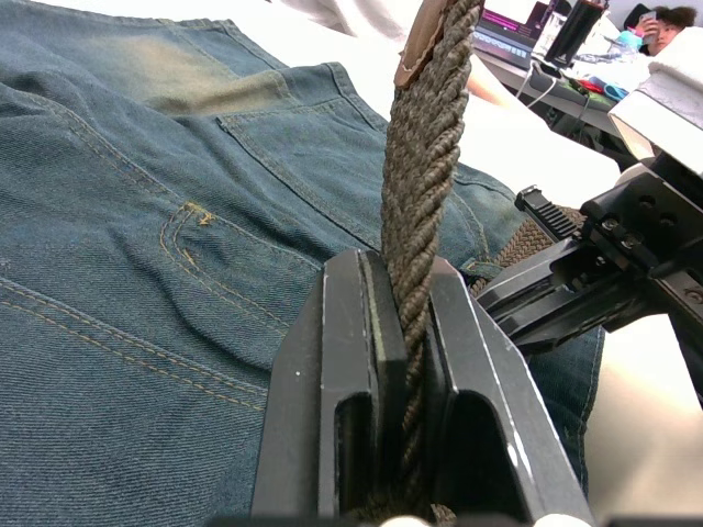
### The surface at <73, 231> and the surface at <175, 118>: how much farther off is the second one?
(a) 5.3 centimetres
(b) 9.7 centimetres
b

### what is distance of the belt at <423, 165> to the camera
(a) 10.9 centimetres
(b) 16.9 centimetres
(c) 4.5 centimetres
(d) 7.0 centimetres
d

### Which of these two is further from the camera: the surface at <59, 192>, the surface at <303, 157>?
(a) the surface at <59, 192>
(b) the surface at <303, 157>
b

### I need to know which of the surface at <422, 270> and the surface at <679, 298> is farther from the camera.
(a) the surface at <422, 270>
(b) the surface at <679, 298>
b

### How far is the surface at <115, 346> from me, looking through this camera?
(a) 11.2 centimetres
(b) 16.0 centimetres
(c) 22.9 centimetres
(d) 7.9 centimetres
b

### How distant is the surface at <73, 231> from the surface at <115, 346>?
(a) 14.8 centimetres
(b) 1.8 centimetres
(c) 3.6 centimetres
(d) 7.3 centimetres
d

